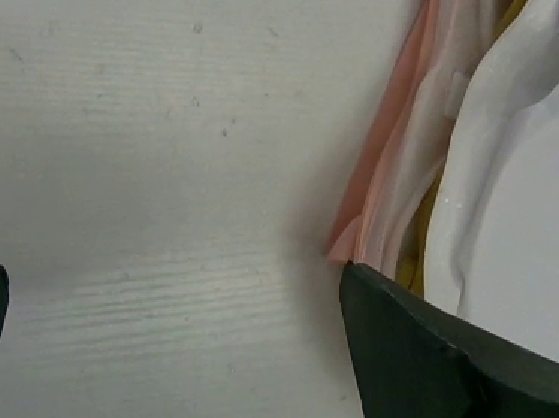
<question>How do pixel (371, 378) and pixel (317, 373) compare, which is closer to the camera?</question>
<answer>pixel (371, 378)</answer>
<question>How do pixel (423, 314) and pixel (202, 314) compare, which is closer to the camera?</question>
<answer>pixel (423, 314)</answer>
<question>How do pixel (198, 256) and pixel (2, 32) compare, which is closer to the camera?</question>
<answer>pixel (2, 32)</answer>
<question>depth from camera for pixel (144, 190)
Answer in inches. Leave out the unit.</question>
<answer>9.1</answer>
<question>What's the distance between pixel (144, 190) and pixel (202, 314) in inches? Leave out the unit.</question>
<answer>2.3</answer>
<question>What is the Euclidean distance between pixel (317, 373) and pixel (423, 314) in inches? Leave out the unit.</question>
<answer>6.8</answer>
